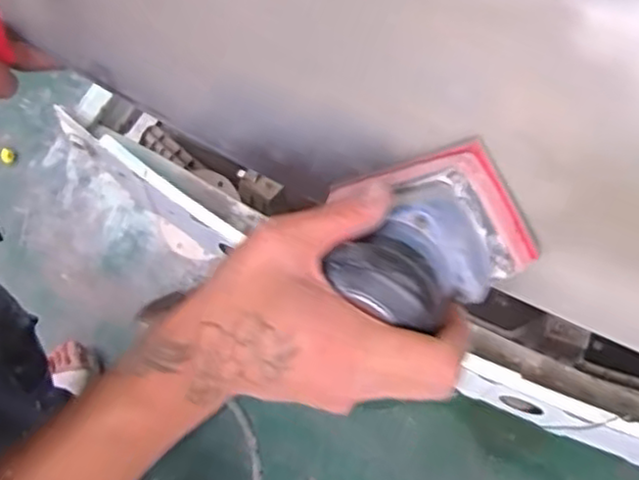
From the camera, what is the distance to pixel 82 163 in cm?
143.7

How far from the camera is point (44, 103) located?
1.477 m

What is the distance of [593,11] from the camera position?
0.301 m

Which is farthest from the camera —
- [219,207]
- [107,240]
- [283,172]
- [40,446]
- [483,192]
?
[107,240]

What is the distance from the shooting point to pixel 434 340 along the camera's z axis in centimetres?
31.5

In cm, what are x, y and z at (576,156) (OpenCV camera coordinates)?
(12.2, -4.0, 33.1)

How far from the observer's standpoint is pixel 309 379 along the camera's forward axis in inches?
12.84

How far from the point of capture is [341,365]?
12.40 inches

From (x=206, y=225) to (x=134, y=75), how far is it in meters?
0.451

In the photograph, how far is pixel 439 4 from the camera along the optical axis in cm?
31.8

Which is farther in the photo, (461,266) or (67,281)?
(67,281)

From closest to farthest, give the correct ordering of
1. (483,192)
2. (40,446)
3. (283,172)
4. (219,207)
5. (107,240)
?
(40,446) < (483,192) < (283,172) < (219,207) < (107,240)

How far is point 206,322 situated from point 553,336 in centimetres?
71.3

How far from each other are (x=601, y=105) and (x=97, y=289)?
3.983ft

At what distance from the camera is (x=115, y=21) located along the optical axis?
1.319 ft

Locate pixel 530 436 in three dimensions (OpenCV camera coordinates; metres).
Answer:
(0.375, 0.347, 1.279)

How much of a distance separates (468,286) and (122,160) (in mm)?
641

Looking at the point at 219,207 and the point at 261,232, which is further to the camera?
the point at 219,207

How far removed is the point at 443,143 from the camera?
0.348 metres

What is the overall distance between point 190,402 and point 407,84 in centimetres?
19.2

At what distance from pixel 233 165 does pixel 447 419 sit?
601 mm

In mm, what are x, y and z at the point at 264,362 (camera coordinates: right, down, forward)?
(-26, 58, 326)

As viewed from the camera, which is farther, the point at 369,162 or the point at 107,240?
the point at 107,240
